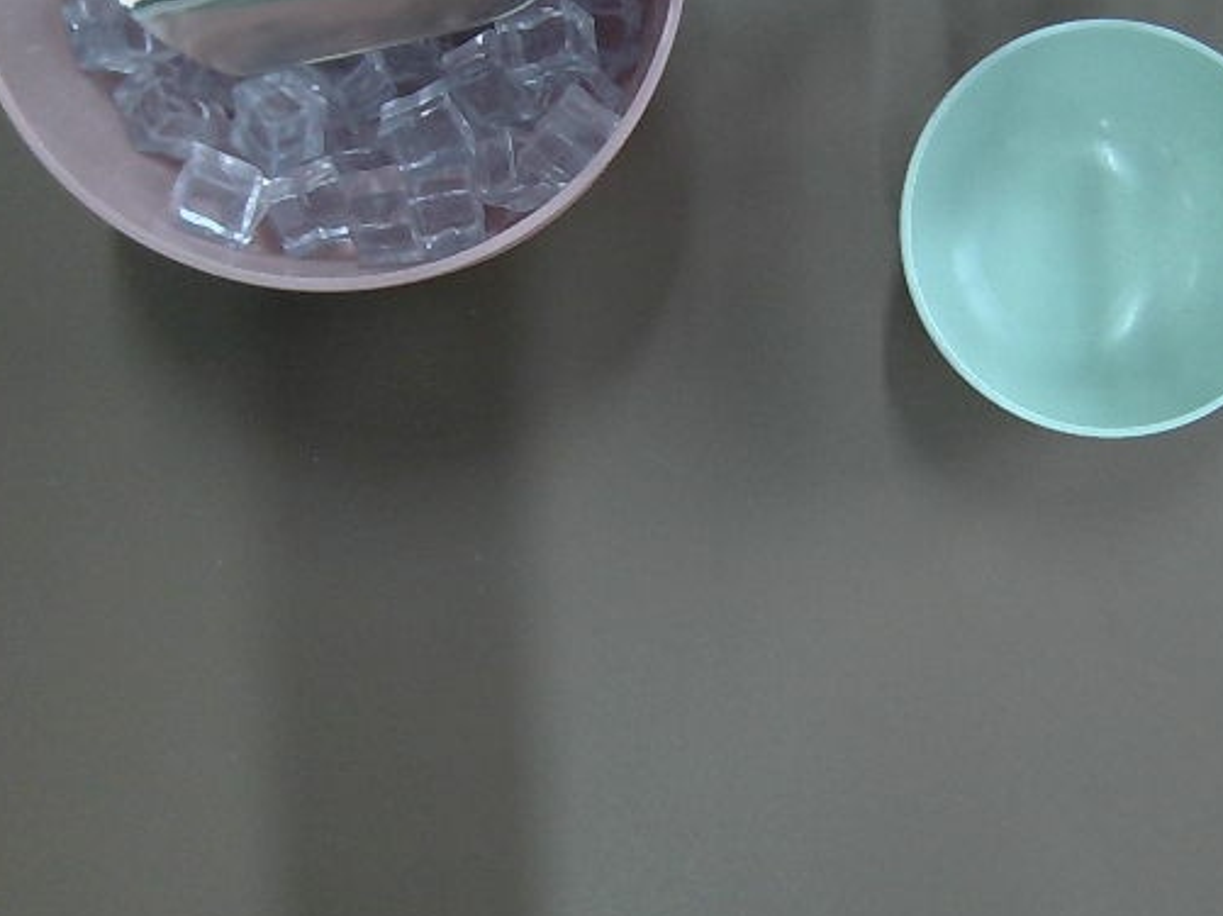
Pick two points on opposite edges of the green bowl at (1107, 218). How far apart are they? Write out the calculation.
True size ≈ 13.6 cm
Edge pixels: (1108, 20), (1108, 434)
Size in the image = 434 - 20 = 414 px
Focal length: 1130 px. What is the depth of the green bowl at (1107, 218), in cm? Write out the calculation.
Distance from the camera = focal length * true size / size in the image = 1130 * 13.6 / 414 = 37.1 cm
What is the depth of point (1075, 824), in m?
0.412
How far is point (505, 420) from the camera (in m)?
0.405
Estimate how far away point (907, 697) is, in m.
0.410
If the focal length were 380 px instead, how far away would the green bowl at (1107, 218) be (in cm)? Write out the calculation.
Distance from the camera = focal length * true size / size in the image = 380 * 13.6 / 414 = 12.5 cm
